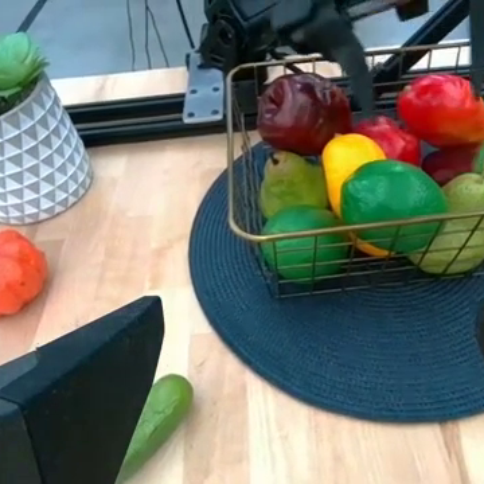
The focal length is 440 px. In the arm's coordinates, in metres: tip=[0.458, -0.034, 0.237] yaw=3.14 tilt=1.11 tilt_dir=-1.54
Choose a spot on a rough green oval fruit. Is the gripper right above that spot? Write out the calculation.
Rough green oval fruit: at (289, 254)
Where the gripper would land: below the image
Offset right in the image ≈ -0.012 m
Offset up in the image ≈ 0.163 m
Image right, in the arm's axes = (cos(yaw), sin(yaw)) = (cos(3.14), sin(3.14)) = (-1.000, 0.002)
Image up, in the arm's axes = (-sin(yaw), cos(yaw)) = (-0.002, -1.000)
Move = offset right × image right + offset up × image up = -0.012 × (-1.000, 0.002) + 0.163 × (-0.002, -1.000) = (0.012, -0.163) m
Goal = tip + move = (0.458, -0.034) + (0.012, -0.163) = (0.470, -0.197) m
Length of the move = √(0.012² + (-0.163)²) = 0.163 m
Lined up (within 0.02 m)? 0.163 ≥ 0.02, so no
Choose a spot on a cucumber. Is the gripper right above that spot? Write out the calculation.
Cucumber: at (170, 397)
Where the gripper would land: below the image
Offset right in the image ≈ -0.102 m
Offset up in the image ≈ 0.074 m
Image right, in the arm's axes = (cos(yaw), sin(yaw)) = (cos(3.14), sin(3.14)) = (-1.000, 0.002)
Image up, in the arm's axes = (-sin(yaw), cos(yaw)) = (-0.002, -1.000)
Move = offset right × image right + offset up × image up = -0.102 × (-1.000, 0.002) + 0.074 × (-0.002, -1.000) = (0.102, -0.074) m
Goal = tip + move = (0.458, -0.034) + (0.102, -0.074) = (0.560, -0.108) m
Length of the move = √(0.102² + (-0.074)²) = 0.126 m
Lined up (within 0.02 m)? 0.126 ≥ 0.02, so no
